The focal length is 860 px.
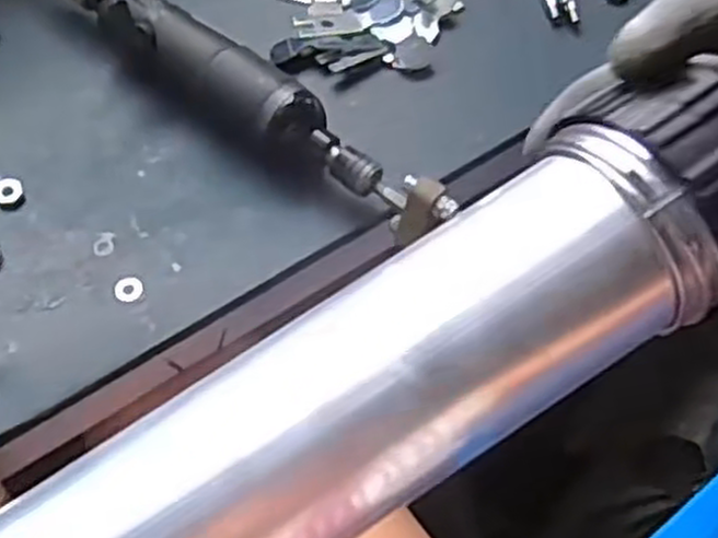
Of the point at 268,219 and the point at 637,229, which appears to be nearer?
the point at 637,229

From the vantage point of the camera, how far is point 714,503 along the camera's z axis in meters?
0.46

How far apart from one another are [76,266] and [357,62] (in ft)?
0.63

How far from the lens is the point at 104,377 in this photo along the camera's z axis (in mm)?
393

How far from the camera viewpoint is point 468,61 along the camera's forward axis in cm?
49.2

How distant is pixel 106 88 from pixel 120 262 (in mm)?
113

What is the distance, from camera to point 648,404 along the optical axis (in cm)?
77.8

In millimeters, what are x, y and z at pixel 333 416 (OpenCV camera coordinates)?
(-6, 32, 190)

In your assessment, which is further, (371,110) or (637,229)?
(371,110)

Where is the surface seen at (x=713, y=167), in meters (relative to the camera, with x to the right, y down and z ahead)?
(0.081, -0.023, 0.201)

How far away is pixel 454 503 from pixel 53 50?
501 millimetres

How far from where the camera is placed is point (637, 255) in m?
0.20

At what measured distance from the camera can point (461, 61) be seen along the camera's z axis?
493mm

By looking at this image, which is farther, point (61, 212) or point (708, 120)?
point (61, 212)

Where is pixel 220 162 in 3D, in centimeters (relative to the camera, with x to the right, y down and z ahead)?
(-7.3, -5.6, 44.5)

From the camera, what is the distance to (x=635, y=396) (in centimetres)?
78.4

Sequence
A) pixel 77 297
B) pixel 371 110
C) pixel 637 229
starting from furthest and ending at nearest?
pixel 371 110, pixel 77 297, pixel 637 229

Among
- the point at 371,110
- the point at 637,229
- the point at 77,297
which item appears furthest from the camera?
the point at 371,110

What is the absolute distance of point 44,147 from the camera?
1.472ft

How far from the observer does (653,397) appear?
0.78 metres

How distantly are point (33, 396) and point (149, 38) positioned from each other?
0.627 feet

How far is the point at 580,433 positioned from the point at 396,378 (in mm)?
654

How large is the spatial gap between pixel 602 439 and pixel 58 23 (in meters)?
0.58
